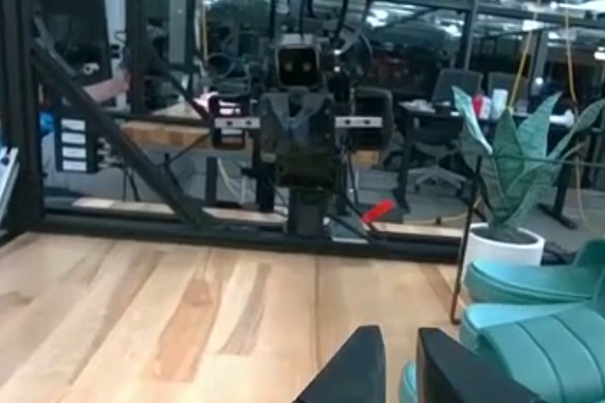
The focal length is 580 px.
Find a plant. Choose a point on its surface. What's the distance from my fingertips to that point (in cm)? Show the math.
Where the fingertips would meet: pixel (414, 347), depth ≈ 10.9 cm
Plant: pixel (519, 162), depth ≈ 63.1 cm
Ahead = object depth − fingertip depth = 63.1 − 10.9 = 52.2 cm
Right of the fingertips ≈ 16.7 cm
Down from the fingertips ≈ -11.6 cm
Distance = √(ahead² + right² + down²) = √(52.2² + 16.7² + (-11.6)²) = 56.0 cm
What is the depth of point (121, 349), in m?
0.482
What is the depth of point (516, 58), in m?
4.905
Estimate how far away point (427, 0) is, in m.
4.759
